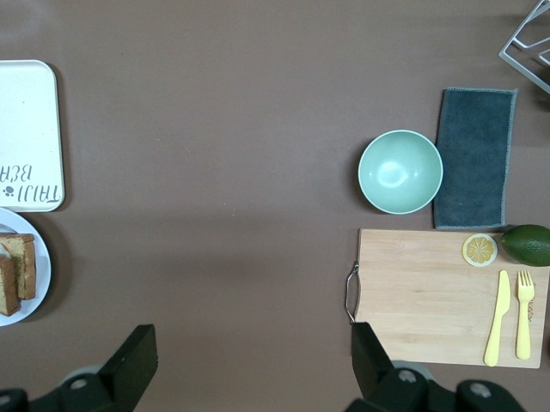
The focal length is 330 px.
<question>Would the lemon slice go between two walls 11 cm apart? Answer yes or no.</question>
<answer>Yes</answer>
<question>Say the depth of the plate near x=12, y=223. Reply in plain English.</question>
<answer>The camera is 57.9 cm from the plate near x=12, y=223.</answer>
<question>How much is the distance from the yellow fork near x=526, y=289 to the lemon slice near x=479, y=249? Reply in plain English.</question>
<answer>Best guess: 10.7 cm.</answer>
